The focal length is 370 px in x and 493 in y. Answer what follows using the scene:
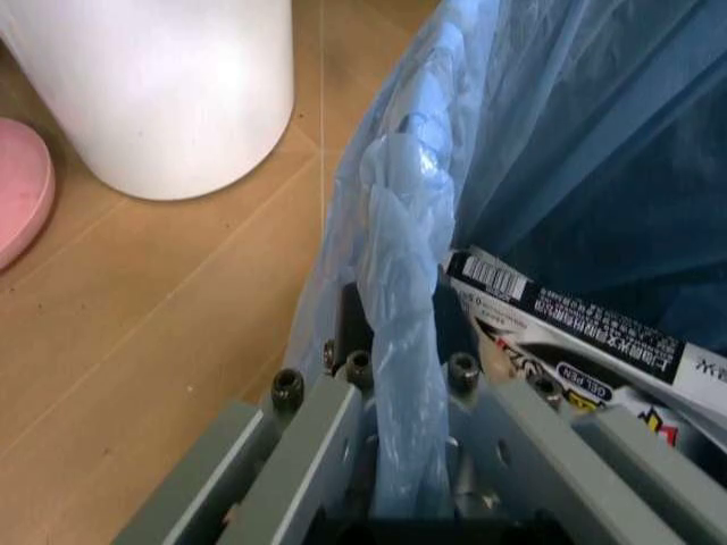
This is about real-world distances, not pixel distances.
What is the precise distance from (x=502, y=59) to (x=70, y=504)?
0.483 meters

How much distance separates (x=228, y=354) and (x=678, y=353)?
16.15 inches

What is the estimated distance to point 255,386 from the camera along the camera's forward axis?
427 mm

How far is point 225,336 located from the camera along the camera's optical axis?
1.463ft

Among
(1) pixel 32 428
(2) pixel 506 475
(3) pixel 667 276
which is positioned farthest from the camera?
(1) pixel 32 428

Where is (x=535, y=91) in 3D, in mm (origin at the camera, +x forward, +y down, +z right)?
(179, -69, 86)

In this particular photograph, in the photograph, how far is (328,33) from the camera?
26.98 inches

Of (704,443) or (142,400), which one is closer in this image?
(704,443)

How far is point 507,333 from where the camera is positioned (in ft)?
0.644

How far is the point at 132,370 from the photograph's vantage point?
42.2cm

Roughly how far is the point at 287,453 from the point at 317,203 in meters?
0.474

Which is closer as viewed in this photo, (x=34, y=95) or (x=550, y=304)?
(x=550, y=304)

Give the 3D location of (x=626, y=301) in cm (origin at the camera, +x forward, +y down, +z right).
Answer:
(21.3, 1.1, 15.6)

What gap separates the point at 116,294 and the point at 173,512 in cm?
47.7

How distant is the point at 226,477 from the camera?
0.073 metres

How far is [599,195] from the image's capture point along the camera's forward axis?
199mm

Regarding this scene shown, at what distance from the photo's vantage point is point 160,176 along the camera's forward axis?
1.547 feet

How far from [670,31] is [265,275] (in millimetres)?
424

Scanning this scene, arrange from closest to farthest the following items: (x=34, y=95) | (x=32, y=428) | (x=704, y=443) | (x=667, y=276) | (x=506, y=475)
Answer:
(x=506, y=475) → (x=704, y=443) → (x=667, y=276) → (x=32, y=428) → (x=34, y=95)

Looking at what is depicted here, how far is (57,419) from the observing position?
1.305 ft

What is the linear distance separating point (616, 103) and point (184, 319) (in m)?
0.448

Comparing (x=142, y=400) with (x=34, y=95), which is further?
(x=34, y=95)

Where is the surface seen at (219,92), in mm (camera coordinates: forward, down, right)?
(426, -162, -164)
